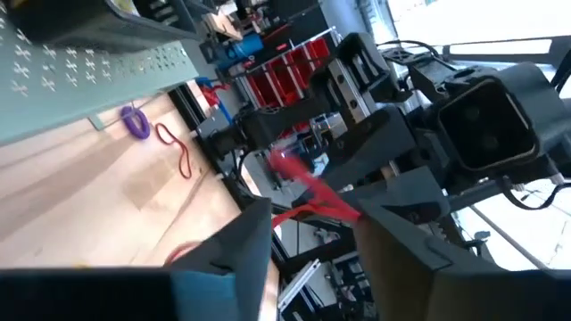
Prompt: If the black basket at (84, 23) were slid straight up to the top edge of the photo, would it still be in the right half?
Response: no

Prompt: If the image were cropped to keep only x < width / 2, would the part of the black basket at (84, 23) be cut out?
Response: no

